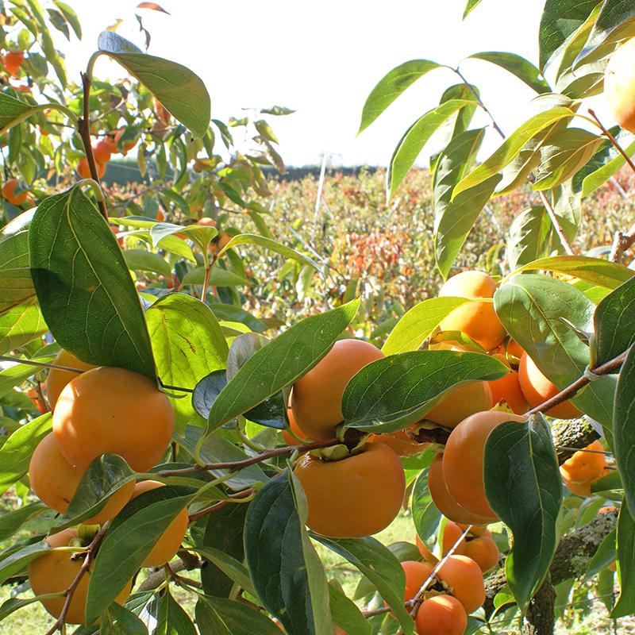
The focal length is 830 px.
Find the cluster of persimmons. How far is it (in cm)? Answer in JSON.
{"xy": [71, 452], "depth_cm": 52.2}
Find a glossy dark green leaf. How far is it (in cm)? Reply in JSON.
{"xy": [525, 499], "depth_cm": 48.6}
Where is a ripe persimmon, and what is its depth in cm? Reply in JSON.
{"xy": [113, 418], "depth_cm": 51.5}
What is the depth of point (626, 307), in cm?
47.5
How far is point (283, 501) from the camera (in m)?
0.508
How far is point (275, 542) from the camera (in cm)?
49.7
